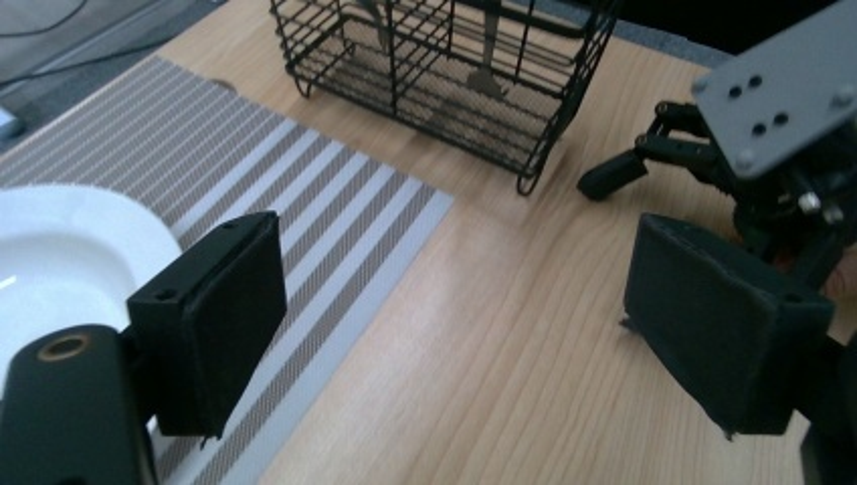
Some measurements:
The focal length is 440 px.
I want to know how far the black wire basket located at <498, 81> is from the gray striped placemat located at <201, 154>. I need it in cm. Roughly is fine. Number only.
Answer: 23
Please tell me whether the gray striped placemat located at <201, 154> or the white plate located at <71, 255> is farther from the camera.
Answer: gray striped placemat
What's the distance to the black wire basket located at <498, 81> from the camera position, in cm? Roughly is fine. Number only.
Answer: 35
